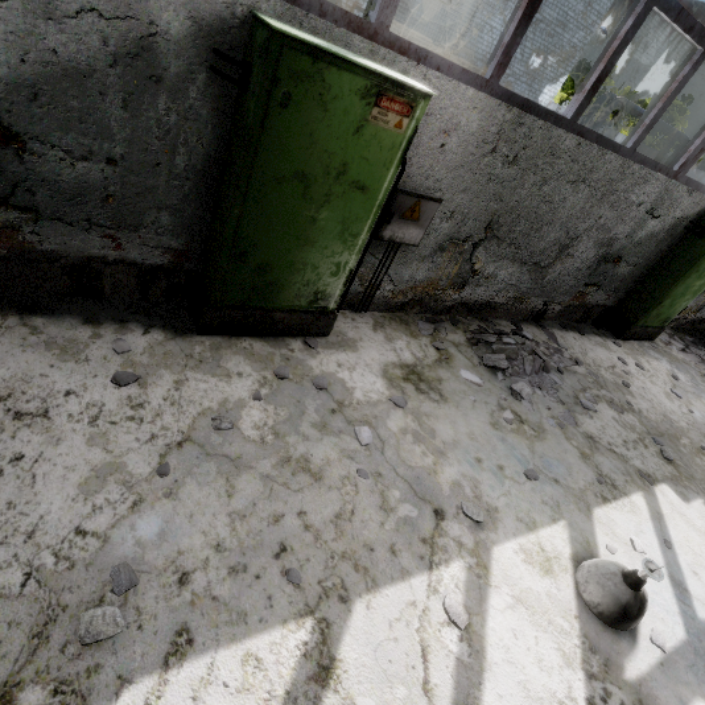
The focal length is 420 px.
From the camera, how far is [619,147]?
17.4ft

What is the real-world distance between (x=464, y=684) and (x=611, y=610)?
1450 millimetres

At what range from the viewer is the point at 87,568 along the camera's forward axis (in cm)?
224

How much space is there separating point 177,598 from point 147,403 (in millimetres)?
1414

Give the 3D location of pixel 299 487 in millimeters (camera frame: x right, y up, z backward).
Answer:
(-405, -1004, -3138)

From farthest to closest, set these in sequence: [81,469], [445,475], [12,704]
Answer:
[445,475] > [81,469] > [12,704]

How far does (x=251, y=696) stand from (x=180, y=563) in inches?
30.5

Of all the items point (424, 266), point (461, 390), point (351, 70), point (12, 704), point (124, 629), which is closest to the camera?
point (12, 704)

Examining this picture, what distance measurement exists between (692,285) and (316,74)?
323 inches

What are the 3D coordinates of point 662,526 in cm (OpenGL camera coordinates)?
(316, -178, -452)

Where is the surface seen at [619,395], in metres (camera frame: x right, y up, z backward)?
(3.93, -0.63, -6.46)

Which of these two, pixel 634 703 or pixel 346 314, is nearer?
pixel 634 703

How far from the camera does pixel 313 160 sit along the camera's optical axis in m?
3.20

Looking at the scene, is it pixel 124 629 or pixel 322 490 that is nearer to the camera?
pixel 124 629

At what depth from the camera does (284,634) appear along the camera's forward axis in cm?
241

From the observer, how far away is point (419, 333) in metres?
5.53

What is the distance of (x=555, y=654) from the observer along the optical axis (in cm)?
299

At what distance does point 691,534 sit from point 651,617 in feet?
5.06

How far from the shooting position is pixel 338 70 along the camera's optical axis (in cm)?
283

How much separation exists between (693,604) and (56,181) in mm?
6256

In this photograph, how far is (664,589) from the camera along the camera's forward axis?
3.87 metres

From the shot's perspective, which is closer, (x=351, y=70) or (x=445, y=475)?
(x=351, y=70)

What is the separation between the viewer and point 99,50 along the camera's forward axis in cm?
258
